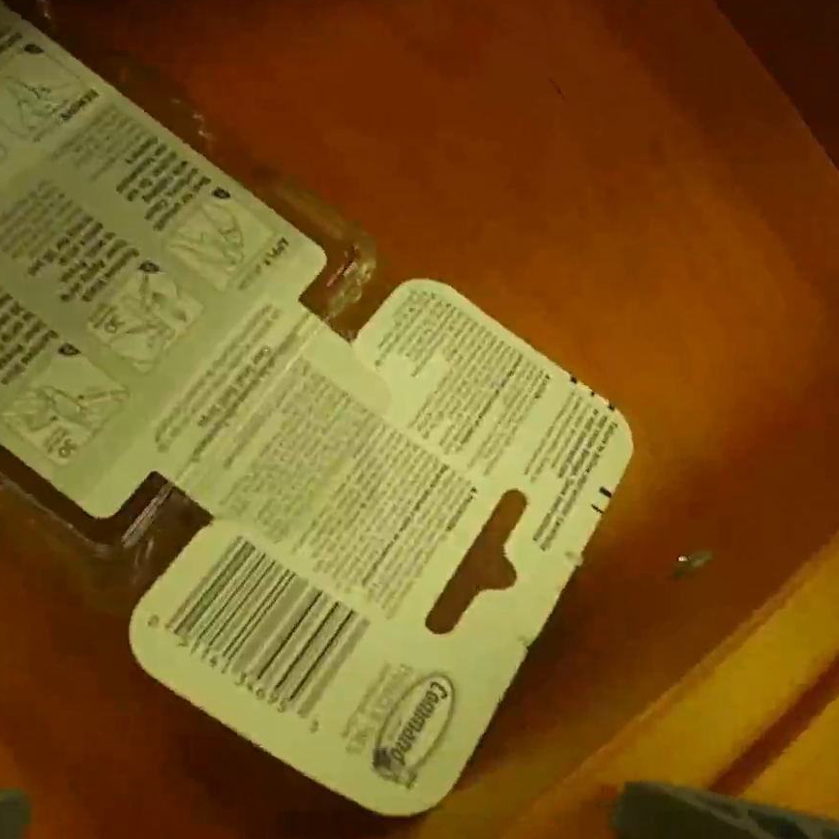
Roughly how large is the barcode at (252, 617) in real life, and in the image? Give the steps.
Real span: about 2.7 cm
Edge pixels: (201, 583), (336, 672)
Apparent span = sqrt((336 - 201)^2 + (672 - 583)^2) = 162 px
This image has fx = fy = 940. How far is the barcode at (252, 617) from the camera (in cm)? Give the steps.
Depth = focal length * real span / apparent span = 940 * 2.7 / 162 = 15.7 cm
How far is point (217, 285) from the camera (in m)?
0.17
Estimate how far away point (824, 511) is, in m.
0.15
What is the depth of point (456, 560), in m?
0.17
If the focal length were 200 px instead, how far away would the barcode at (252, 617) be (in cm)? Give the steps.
Depth = focal length * real span / apparent span = 200 * 2.7 / 162 = 3.3 cm
